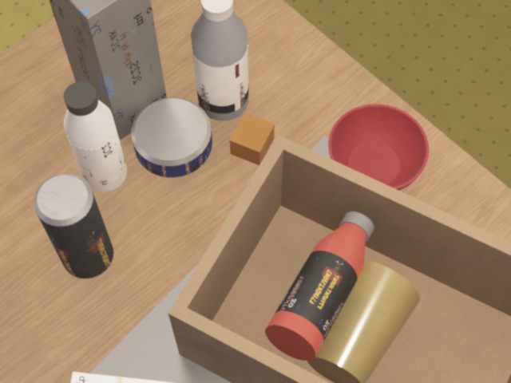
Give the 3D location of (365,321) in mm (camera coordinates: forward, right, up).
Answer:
(782, 98, -116)

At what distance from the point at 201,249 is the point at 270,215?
3.11 inches

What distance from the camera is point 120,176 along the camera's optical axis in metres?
0.922

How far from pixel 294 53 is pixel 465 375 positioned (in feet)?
1.350

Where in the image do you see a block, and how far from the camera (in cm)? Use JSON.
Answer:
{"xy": [251, 139], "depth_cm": 92.6}

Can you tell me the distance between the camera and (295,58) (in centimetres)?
101.0

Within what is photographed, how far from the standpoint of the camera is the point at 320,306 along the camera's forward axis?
2.433 feet

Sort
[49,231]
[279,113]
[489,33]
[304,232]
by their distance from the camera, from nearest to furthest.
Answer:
1. [49,231]
2. [304,232]
3. [279,113]
4. [489,33]

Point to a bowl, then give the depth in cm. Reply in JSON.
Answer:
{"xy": [380, 144], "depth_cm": 94.9}

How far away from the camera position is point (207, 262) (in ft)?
2.499

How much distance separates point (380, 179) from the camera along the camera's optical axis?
3.052ft

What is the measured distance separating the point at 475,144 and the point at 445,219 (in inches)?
49.86

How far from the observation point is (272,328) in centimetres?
74.0

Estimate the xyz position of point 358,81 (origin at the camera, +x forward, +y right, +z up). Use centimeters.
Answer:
(99.5, 11.8, 12.5)

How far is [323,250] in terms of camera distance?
77.5 cm

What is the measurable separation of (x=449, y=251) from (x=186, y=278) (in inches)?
10.32

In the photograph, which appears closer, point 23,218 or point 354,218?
point 354,218

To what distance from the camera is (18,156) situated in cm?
95.1
